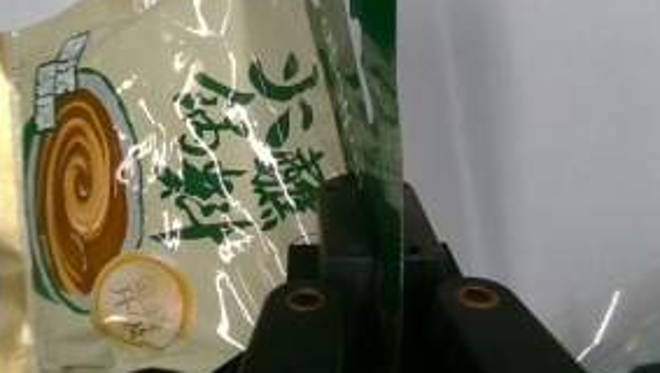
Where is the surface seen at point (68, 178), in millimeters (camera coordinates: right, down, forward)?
(-75, -2, 144)

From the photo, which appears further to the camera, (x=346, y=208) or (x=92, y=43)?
(x=92, y=43)

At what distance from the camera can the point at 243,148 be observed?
145 millimetres

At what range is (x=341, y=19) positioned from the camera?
9.1 cm

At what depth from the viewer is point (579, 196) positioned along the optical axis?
149mm

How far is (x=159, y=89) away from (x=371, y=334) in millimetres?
102

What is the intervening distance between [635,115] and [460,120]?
2.00 inches

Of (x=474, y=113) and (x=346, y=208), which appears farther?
(x=474, y=113)

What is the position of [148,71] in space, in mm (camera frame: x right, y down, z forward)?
(-54, -34, 149)

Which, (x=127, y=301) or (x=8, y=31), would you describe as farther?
(x=8, y=31)

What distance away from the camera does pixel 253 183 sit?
0.469 ft

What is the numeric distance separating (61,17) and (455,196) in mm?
141

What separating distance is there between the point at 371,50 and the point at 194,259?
85mm

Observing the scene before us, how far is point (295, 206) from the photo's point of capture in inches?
5.39

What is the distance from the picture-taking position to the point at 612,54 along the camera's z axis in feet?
0.503

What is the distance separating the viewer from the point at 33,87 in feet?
0.498

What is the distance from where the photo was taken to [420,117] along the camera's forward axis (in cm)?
15.5

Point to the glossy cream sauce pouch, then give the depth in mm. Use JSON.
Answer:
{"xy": [178, 166], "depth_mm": 143}
